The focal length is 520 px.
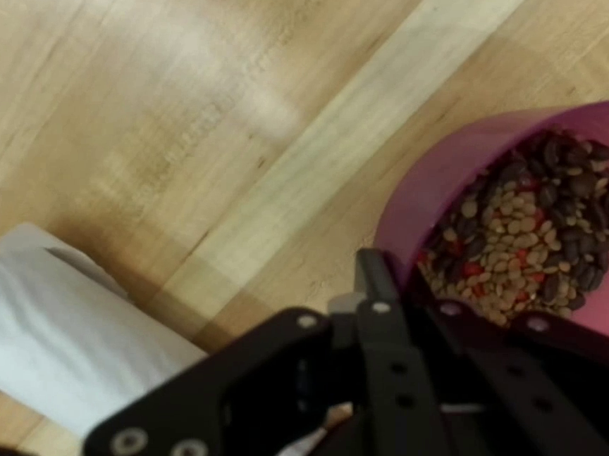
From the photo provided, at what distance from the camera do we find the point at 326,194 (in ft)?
0.69

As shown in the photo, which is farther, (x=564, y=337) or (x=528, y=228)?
(x=528, y=228)

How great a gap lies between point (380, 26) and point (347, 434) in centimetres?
14.8

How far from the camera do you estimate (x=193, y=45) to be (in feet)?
0.63

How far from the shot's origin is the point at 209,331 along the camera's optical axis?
23.6 centimetres

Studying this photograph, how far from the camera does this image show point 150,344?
201 mm

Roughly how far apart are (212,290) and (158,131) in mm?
73

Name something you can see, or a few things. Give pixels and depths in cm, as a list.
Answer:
- paper roll (61, 343): 18.3 cm

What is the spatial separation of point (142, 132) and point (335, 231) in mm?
87

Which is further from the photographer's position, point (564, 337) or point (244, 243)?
point (244, 243)

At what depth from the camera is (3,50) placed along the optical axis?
0.633ft

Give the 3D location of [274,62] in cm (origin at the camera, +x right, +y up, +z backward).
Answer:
(-1.1, 6.2, -19.2)

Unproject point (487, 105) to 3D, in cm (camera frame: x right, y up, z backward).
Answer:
(6.9, 4.6, -19.6)

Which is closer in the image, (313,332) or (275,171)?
(313,332)

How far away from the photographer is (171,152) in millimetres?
206

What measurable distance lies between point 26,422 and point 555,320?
0.833ft

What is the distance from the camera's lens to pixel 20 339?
17.8cm

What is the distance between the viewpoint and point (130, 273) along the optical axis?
0.23 metres
